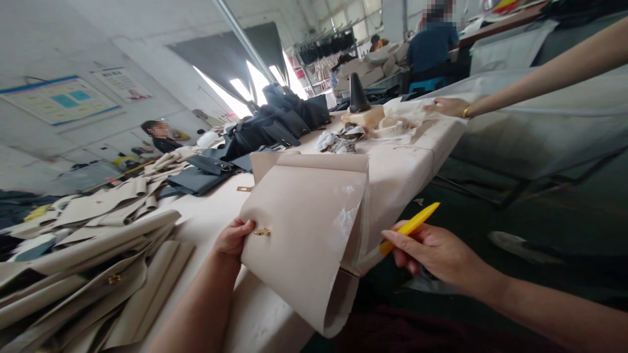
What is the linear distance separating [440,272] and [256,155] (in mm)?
445

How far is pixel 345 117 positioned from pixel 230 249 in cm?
59.9

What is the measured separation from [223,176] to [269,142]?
40.8cm

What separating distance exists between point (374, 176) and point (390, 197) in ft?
0.276

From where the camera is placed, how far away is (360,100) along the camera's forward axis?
504mm

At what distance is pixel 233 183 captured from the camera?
0.696 metres

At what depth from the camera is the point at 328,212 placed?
0.215 metres

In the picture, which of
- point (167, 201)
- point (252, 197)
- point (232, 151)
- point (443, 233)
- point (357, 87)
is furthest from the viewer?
point (232, 151)

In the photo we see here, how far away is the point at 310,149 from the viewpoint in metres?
0.693

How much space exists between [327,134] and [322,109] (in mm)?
382

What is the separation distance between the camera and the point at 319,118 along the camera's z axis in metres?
0.894

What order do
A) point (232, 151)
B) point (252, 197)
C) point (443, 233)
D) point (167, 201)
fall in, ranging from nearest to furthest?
point (443, 233), point (252, 197), point (167, 201), point (232, 151)

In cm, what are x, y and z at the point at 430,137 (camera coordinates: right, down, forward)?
(32.1, -15.5, 44.5)

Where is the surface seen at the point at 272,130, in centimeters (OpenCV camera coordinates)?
(-19.8, -28.3, 69.4)

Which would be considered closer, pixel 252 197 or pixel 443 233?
pixel 443 233

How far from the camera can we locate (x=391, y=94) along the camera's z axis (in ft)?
3.750

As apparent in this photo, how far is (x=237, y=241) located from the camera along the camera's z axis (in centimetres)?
27.3

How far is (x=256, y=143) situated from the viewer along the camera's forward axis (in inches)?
35.74

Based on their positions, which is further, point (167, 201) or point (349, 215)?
point (167, 201)

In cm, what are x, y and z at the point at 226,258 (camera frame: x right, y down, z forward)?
(-15.6, 18.5, 26.9)

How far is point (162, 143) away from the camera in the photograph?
209.9 cm

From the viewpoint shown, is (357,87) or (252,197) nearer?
(252,197)

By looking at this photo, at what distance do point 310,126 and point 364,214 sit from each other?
0.814 m
